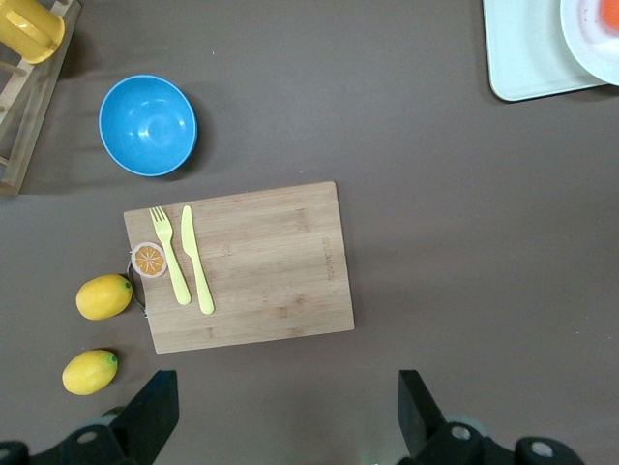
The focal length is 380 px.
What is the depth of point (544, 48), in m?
0.532
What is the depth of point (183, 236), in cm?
57.5
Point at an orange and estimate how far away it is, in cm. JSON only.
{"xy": [149, 262], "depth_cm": 58.2}
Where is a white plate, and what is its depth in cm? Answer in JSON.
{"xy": [592, 41], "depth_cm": 52.9}
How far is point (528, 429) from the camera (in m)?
0.636
